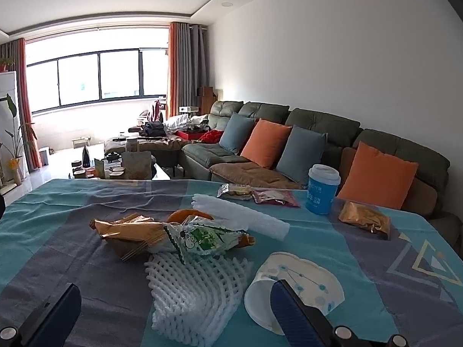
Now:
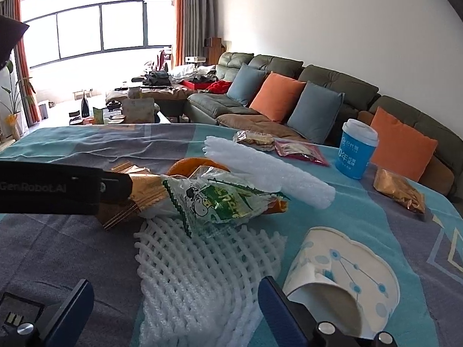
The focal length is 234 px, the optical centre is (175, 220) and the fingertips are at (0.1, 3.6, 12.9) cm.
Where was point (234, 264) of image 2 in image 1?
[214, 280]
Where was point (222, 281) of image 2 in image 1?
[205, 290]
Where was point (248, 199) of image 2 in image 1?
[222, 236]
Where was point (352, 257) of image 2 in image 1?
[299, 269]
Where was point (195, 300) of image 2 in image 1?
[188, 300]
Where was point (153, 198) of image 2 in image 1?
[158, 238]
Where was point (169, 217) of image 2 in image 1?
[169, 252]
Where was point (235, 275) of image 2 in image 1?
[214, 286]
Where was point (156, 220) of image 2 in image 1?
[160, 254]
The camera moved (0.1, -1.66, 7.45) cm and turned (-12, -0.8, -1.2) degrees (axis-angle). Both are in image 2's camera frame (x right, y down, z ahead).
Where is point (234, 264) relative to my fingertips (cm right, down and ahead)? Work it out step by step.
Match in image 1: (214, 280)
Lens distortion: small
Without the rotation = (214, 280) rotated by (12, 0.8, 1.2) degrees = (215, 231)
Parallax in y = 231 − 264 = -33 px
Pixels from centre = 231 − 220 = 11 px
Depth = (focal length × move down − pixels from centre × move ahead) ÷ parallax = (234 × (-1.66) − 11 × 7.45) ÷ (-33) = (-388.44 − 81.95) ÷ (-33) = -470.39 ÷ (-33) = 14.3 cm
Right of the camera = (x − centre x) × depth ÷ focal length = (234 − 175) × 14.3 ÷ 234 = 3.6 cm
Down from the camera = (y − centre y) × depth ÷ focal length = (264 − 220) × 14.3 ÷ 234 = 2.7 cm
From the fingertips = (right, down, depth) − fingertips = (3.6, 2.7, 14.3) − (0.1, 3.6, 12.9) = (3.5, -0.9, 1.4) cm
Would closing now pinch that exact spot? maybe
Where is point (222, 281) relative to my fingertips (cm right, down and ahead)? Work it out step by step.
Match in image 1: (205, 290)
Lens distortion: small
Without the rotation = (205, 290) rotated by (12, 0.8, 1.2) degrees = (206, 240)
Parallax in y = 240 − 281 = -41 px
Pixels from centre = 240 − 220 = 20 px
Depth = (focal length × move down − pixels from centre × move ahead) ÷ parallax = (234 × (-1.66) − 20 × 7.45) ÷ (-41) = (-388.44 − 149) ÷ (-41) = -537.44 ÷ (-41) = 13.1 cm
Right of the camera ≈ 2.7 cm
Down from the camera ≈ 3.6 cm
From the fingertips = (right, down, depth) − fingertips = (2.7, 3.6, 13.1) − (0.1, 3.6, 12.9) = (2.6, 0.0, 0.2) cm
Would closing now pinch that exact spot? maybe
